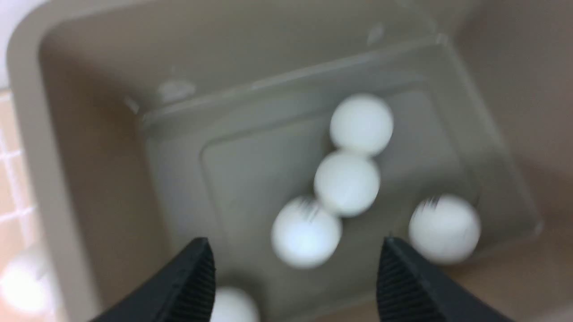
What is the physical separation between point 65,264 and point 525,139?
0.933 ft

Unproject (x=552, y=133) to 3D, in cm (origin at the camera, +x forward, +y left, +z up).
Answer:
(26.1, -17.0, 2.1)

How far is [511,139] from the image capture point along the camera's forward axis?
28.9 centimetres

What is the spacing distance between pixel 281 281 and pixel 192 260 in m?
0.17

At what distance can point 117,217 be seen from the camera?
0.669ft

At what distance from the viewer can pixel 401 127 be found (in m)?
0.29

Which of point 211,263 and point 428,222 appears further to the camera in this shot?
point 428,222

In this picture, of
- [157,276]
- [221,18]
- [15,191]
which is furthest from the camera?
[15,191]

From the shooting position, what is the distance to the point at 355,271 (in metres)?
0.26

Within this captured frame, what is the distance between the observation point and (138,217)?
0.23 metres

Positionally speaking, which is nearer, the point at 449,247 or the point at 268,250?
the point at 449,247

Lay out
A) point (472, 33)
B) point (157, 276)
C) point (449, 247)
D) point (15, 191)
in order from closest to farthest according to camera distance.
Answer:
point (157, 276) → point (449, 247) → point (15, 191) → point (472, 33)

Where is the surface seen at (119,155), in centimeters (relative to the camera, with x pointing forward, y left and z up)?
(23.0, 9.6, 0.6)

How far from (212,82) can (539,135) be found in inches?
8.63

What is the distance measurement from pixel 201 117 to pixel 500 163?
21.7 cm

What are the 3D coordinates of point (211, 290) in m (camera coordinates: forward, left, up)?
(0.112, 0.021, -0.035)

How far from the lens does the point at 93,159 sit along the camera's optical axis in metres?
0.20

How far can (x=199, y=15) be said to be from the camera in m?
0.21

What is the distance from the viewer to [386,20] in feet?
0.89

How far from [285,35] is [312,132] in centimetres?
7.0

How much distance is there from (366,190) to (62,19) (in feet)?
0.59

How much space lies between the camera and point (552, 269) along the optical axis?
9.18 inches

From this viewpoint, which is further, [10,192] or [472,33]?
[472,33]
